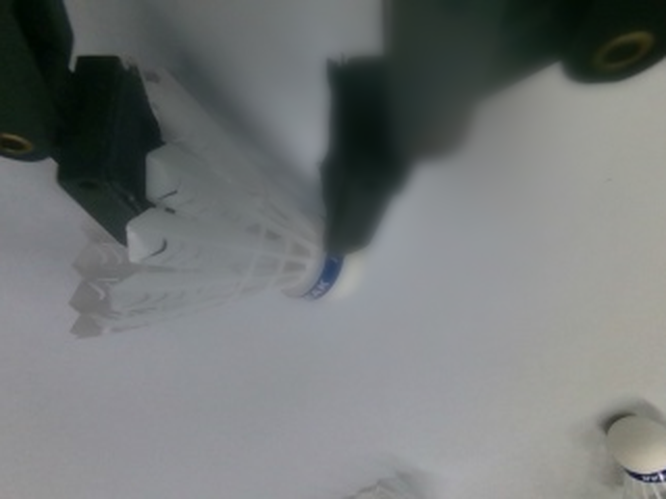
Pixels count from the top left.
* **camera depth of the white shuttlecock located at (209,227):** 8.4 cm
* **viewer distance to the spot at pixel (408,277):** 16.6 cm
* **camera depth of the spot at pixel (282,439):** 21.3 cm
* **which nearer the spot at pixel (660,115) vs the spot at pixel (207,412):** the spot at pixel (660,115)
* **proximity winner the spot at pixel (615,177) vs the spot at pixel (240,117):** the spot at pixel (240,117)
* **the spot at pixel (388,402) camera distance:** 20.7 cm
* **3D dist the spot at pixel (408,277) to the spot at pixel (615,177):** 7.2 cm
